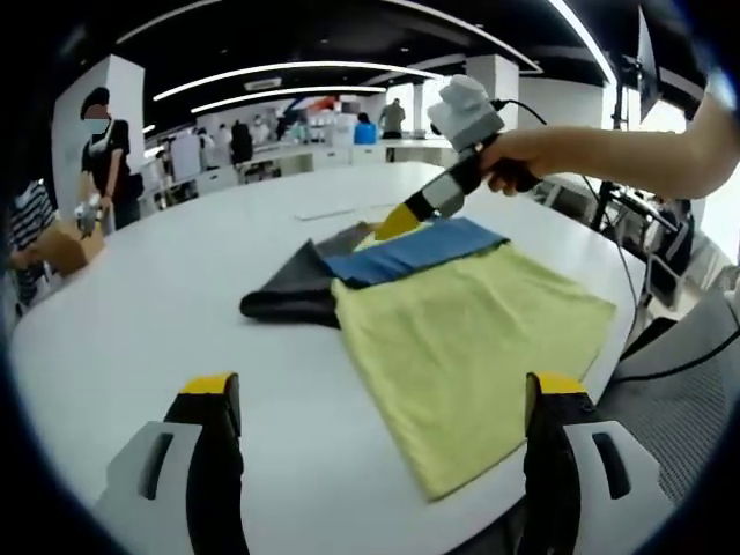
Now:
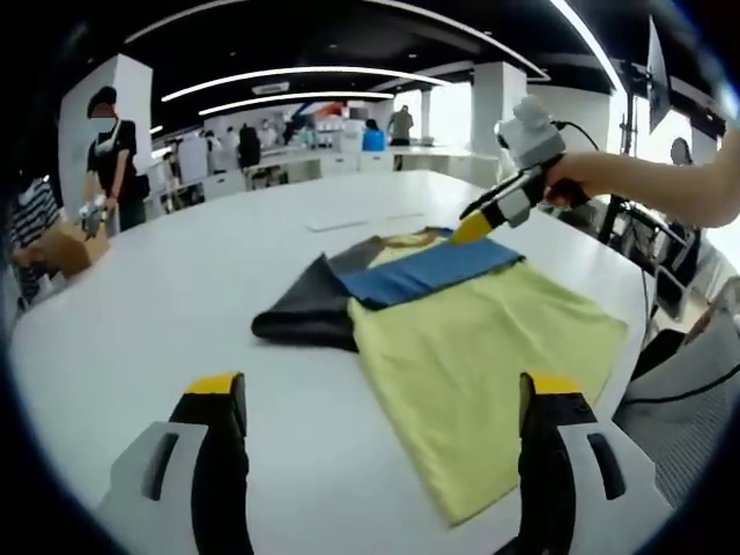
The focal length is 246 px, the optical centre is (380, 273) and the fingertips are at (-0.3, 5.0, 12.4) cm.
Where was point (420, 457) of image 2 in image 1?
[397, 426]
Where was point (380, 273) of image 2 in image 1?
[366, 256]
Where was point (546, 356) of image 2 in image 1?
[530, 336]
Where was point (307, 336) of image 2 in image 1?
[293, 314]
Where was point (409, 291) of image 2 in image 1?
[392, 272]
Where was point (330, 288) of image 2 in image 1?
[316, 270]
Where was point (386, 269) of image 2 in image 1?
[372, 253]
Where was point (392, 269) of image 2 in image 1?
[377, 252]
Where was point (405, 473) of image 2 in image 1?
[384, 445]
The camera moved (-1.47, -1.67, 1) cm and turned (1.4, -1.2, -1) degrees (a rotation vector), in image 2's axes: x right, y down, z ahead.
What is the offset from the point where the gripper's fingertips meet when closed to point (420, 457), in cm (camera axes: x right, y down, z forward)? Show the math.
Same point in image 1: (397, 426)
Lens distortion: too large to triangulate
Depth by eye ≈ 14.9 cm
Right of the camera ≈ 3.1 cm
Down from the camera ≈ 14.2 cm
Offset = (right, down, depth) − fingertips = (3.1, 14.2, 14.9) − (-0.3, 5.0, 12.4) = (3.4, 9.2, 2.5) cm
Would closing now pinch that exact spot? no
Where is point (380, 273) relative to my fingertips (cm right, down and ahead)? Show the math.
Same point in image 1: (366, 256)
Lens distortion: small
Corrected for the turn = (366, 256) rotated by (-1.4, 1.2, 1) degrees = (371, 262)
Shift in y = 262 − 273 = -11 px
Pixels from centre = 262 − 273 = -11 px
Depth = (focal length × move down − pixels from centre × move ahead) / shift = (246 × (-1.67) − (-11) × 1) / (-11) = (-410.82 − (-11)) / (-11) = -399.82 / (-11) = 36.3 cm
Right of the camera = (x − centre x) × depth / focal length = (380 − 380) × 36.3 / 246 = 0.0 cm
Down from the camera = (y − centre y) × depth / focal length = (273 − 273) × 36.3 / 246 = 0.0 cm
Offset = (right, down, depth) − fingertips = (0.0, 0.0, 36.3) − (-0.3, 5.0, 12.4) = (0.3, -5.0, 23.9) cm
Would closing now pinch that exact spot? no
